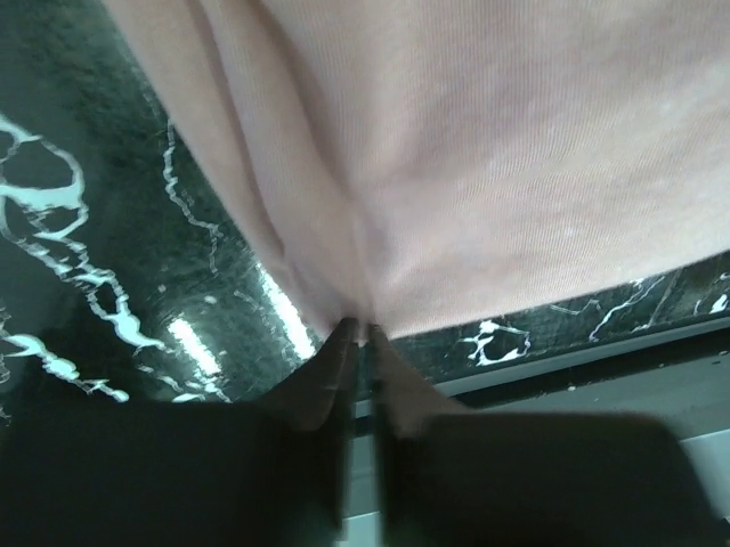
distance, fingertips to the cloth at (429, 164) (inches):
2.6
